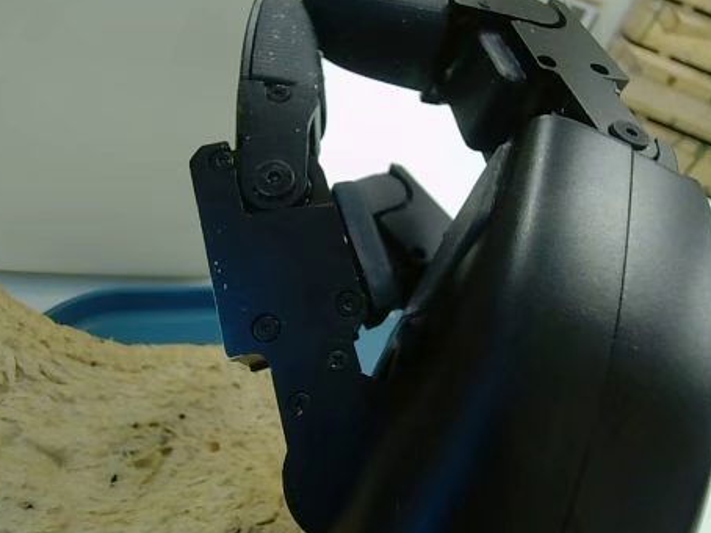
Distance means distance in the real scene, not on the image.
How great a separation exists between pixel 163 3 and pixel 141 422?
14.3cm

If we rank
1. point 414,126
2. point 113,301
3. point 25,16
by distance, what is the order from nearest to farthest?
point 25,16
point 113,301
point 414,126

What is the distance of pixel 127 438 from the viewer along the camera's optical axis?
0.168 meters

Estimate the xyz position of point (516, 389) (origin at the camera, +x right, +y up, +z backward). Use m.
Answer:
(0.018, -0.014, -0.053)

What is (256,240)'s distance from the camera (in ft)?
0.245

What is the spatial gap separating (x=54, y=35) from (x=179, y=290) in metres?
0.112

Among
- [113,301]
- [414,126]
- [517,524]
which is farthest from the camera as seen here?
[414,126]

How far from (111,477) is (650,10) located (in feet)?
10.620

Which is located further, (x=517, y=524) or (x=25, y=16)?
(x=25, y=16)

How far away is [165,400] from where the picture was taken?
180mm

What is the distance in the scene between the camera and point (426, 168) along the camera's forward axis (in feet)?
1.343

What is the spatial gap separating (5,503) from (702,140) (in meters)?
3.407

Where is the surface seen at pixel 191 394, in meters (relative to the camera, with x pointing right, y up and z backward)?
(-0.060, -0.047, -0.185)

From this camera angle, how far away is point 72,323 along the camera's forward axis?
20.9cm

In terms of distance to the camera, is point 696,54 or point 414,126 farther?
point 696,54

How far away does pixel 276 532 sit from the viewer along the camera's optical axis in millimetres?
158

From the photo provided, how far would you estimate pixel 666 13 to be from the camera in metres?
2.382

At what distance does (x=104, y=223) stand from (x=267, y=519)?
139 mm

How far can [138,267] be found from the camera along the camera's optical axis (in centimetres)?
23.0

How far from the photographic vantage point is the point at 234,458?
0.173 m

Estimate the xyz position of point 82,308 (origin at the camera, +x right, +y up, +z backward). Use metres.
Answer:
(-0.115, -0.017, -0.211)

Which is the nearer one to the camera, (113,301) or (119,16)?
(119,16)
